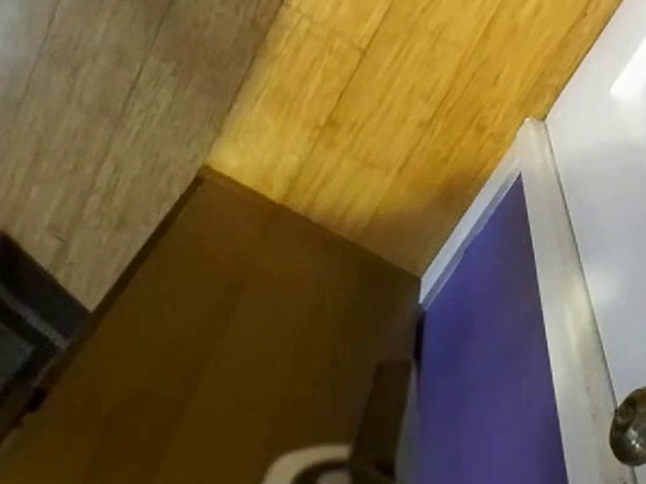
<question>Please report the distance between the lens and the wooden floor near (389, 6). Round it. Spell it out.</question>
<answer>five feet</answer>
<question>I'd like to know the distance between the surface at (180, 373) and the wooden floor near (389, 6). Round it. Spell it out.</question>
<answer>two feet</answer>
<question>Find which of the surface at (195, 341) and the surface at (204, 87) lies farther from the camera.</question>
<answer>the surface at (204, 87)</answer>
<question>Where along the depth axis is the surface at (69, 154), counting from the camera? Round it. Spell it out.</question>
<answer>five feet</answer>
<question>Is it the surface at (244, 110) or the surface at (573, 354) that's farther from the camera?</question>
<answer>the surface at (244, 110)</answer>
<question>Report the depth value at the surface at (352, 379). Round it. Spell it out.</question>
<answer>four feet</answer>
